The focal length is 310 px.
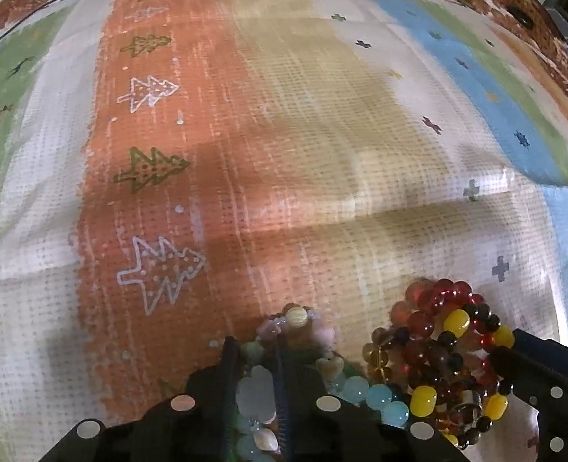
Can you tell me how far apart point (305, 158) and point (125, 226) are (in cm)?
10.2

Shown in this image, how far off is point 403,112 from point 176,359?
0.21m

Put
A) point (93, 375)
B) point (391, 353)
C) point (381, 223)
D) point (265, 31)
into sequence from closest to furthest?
point (93, 375)
point (391, 353)
point (381, 223)
point (265, 31)

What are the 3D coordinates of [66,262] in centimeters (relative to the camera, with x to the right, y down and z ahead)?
(-10.5, 1.2, 12.1)

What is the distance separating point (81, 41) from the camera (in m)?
0.21

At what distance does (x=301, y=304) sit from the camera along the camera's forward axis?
0.13 meters

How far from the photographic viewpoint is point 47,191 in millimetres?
138

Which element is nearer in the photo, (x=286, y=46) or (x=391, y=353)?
(x=391, y=353)

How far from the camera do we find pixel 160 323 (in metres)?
0.12

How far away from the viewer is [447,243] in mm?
158

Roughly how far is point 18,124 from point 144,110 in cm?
11.2

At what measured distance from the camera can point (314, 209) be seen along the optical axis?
15.5 cm

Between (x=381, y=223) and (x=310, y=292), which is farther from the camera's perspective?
(x=381, y=223)

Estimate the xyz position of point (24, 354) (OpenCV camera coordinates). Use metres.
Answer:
(-0.122, 0.054, 0.096)

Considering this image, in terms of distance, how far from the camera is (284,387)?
0.276 feet

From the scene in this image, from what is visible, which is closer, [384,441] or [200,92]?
[384,441]

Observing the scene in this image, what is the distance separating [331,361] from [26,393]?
5.70 inches

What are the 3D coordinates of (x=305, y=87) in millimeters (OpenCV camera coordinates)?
(17, -101, 198)

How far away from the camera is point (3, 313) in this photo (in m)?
0.10

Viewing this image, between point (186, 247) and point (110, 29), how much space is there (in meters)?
0.26

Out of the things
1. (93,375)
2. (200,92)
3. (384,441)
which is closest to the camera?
(384,441)

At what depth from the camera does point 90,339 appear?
109 millimetres

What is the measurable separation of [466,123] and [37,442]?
0.35 meters
